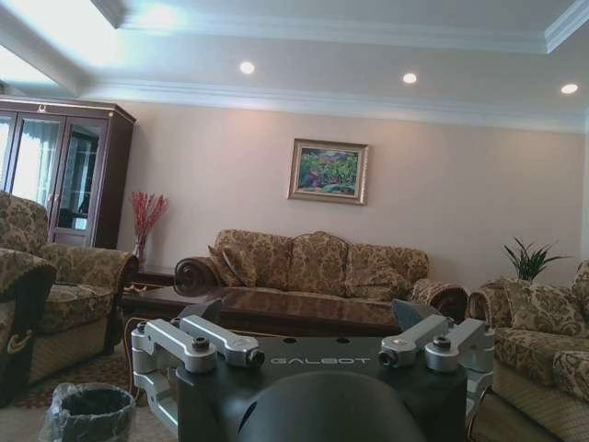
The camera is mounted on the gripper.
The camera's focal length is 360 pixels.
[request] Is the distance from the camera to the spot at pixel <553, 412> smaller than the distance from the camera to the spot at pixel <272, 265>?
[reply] yes
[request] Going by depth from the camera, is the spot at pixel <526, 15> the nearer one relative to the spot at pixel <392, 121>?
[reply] yes
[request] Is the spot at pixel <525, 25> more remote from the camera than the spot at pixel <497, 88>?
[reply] no
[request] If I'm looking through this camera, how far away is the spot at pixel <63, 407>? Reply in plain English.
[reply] It's about 1.01 m away.
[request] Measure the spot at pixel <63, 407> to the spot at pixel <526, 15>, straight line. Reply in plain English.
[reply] That's roughly 3.30 m.
